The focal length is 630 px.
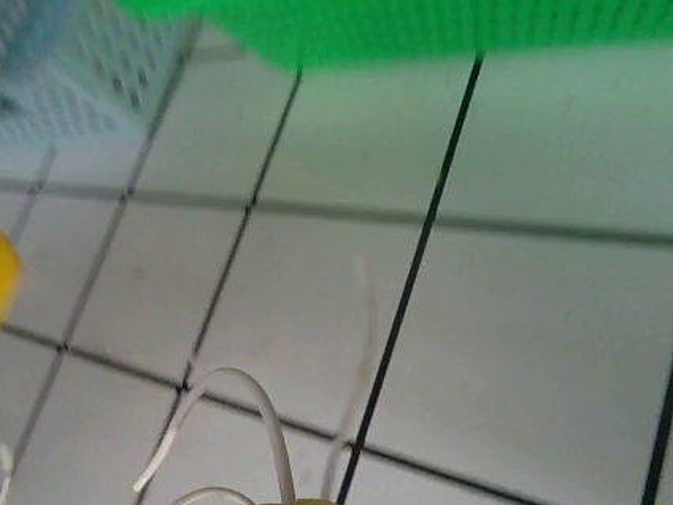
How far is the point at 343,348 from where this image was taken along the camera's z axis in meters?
0.267

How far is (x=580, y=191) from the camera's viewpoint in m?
0.251

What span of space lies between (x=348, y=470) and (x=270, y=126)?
0.621 ft

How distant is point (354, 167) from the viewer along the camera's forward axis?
30.6 centimetres

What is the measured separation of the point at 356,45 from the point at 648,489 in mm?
217

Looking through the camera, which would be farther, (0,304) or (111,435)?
(111,435)

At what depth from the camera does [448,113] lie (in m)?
0.294

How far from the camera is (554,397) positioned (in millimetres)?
221

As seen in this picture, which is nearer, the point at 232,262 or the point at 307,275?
the point at 307,275

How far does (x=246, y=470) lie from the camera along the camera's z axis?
0.859 ft

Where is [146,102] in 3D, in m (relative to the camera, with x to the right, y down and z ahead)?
(-0.117, -0.092, 0.386)

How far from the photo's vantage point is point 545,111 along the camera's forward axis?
272mm

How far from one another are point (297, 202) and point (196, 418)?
11.6cm

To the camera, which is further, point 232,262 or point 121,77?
point 121,77

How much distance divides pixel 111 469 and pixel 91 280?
11.8 cm

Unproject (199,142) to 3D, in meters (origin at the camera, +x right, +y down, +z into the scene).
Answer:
(-0.080, -0.064, 0.367)

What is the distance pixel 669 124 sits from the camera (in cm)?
24.7

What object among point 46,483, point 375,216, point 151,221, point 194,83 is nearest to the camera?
point 375,216

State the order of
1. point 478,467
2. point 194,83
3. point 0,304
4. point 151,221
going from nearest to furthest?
point 0,304 < point 478,467 < point 151,221 < point 194,83

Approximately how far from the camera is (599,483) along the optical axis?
0.204m

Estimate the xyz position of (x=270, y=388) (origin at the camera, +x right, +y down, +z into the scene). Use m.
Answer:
(-0.029, 0.060, 0.274)

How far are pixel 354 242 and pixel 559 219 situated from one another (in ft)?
0.282

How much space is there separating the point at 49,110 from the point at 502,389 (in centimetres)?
30.8
